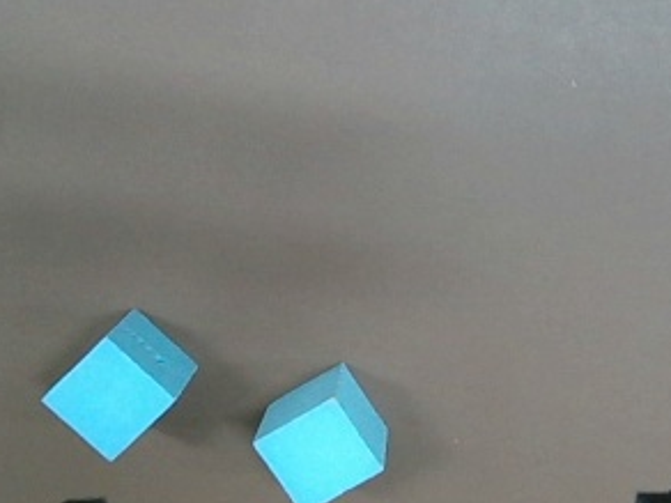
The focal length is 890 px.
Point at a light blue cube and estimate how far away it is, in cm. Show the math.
Position in the image: (320, 437)
Edge pixels: (271, 470), (374, 409)
Size in the image = √((374 - 271)² + (470 - 409)²) = 120 px
Actual size ≈ 7.6 cm
Depth = focal length · actual size / size in the image = 890 · 7.6 / 120 = 56.4 cm
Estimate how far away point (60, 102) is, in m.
0.57
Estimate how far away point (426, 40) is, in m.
0.57
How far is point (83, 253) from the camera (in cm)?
59.0
